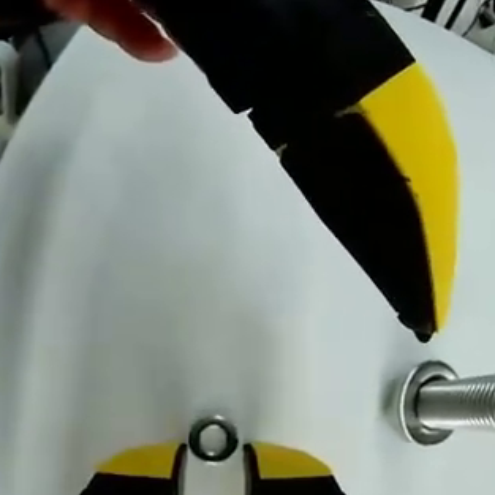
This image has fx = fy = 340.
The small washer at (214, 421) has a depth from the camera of 13 cm.
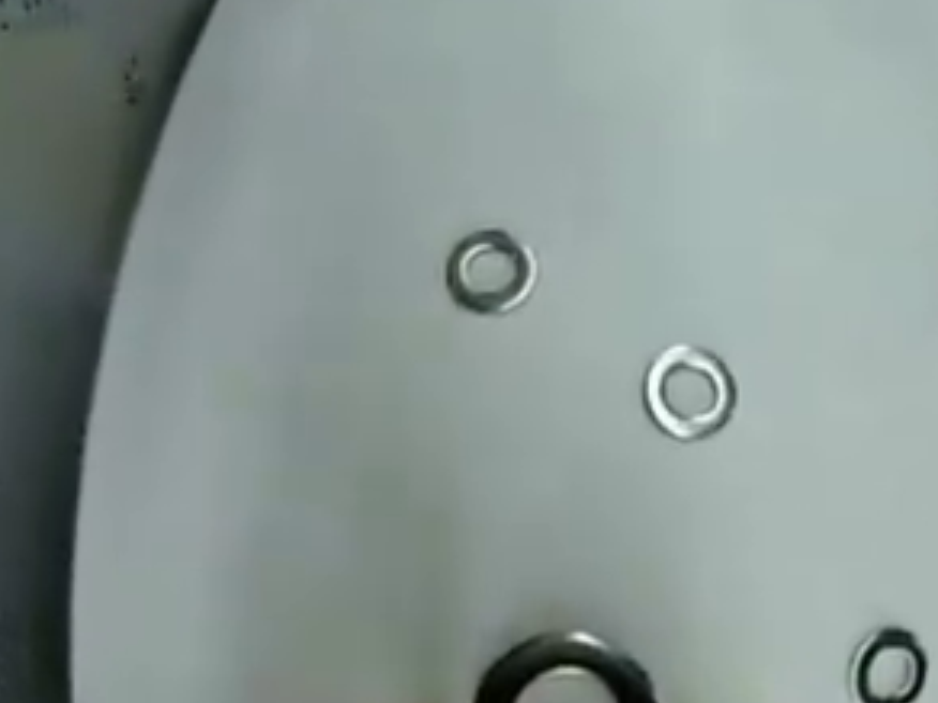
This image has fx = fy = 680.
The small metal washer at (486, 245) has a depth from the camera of 15 cm.
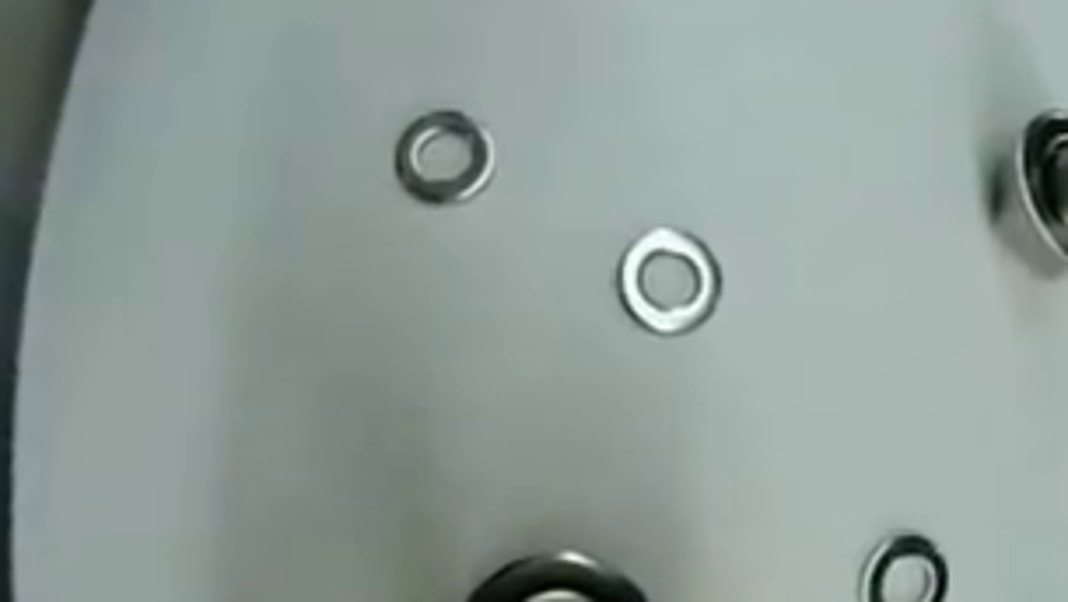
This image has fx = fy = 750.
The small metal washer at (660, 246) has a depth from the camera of 14 cm.
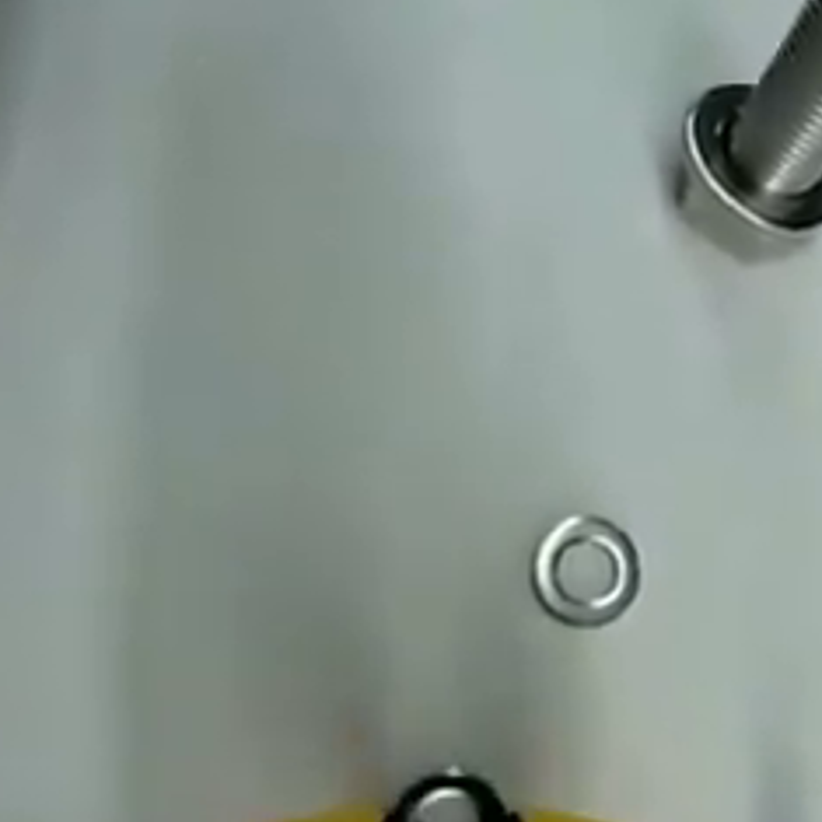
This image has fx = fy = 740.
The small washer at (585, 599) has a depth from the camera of 13 cm.
